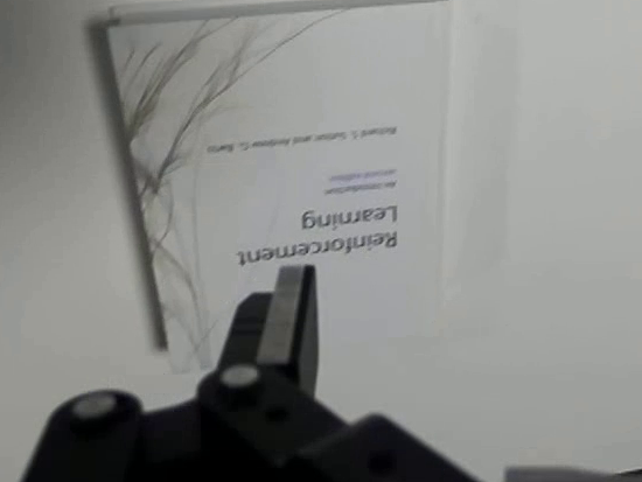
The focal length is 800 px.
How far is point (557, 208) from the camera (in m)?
0.57
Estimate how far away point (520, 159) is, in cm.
54.2
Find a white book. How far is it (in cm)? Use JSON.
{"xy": [276, 90], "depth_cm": 43.7}
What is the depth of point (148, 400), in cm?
57.2
